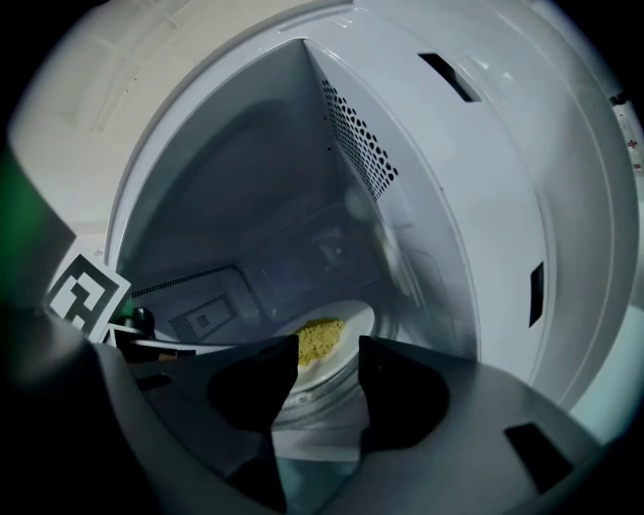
Of the surface at <233, 282> and the plate at <347, 327>, the one sitting further away is the surface at <233, 282>.
The surface at <384, 332> is at a depth of 5 inches.
The camera is separated from the surface at <223, 285> by 12 inches.
Seen from the camera, the surface at <220, 258> lies at a depth of 10 inches.
